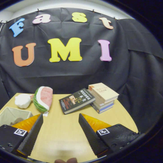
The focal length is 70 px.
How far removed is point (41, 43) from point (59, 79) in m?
0.523

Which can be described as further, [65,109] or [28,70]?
[28,70]

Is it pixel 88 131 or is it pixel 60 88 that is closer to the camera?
pixel 88 131

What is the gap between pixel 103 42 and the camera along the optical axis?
726 mm

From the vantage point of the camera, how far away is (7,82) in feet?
1.995

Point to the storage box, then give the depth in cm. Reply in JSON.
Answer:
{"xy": [9, 116], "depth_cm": 24.1}

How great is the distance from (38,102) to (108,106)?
1.775 ft

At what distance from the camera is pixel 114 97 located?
52.2 centimetres

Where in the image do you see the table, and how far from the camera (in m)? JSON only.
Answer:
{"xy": [61, 133], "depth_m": 0.307}

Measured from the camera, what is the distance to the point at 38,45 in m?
0.611

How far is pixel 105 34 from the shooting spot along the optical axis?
2.265 feet

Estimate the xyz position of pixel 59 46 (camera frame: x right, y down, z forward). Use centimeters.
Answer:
(-21.5, -43.0, 66.5)

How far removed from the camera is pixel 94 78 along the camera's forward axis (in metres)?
0.871

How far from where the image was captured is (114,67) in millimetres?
872

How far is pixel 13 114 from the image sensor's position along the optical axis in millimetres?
281

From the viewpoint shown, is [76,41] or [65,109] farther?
[76,41]

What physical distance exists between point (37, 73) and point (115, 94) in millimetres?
825

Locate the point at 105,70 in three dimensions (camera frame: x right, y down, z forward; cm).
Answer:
(30.2, -14.9, 86.4)

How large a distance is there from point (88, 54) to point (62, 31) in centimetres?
41.5
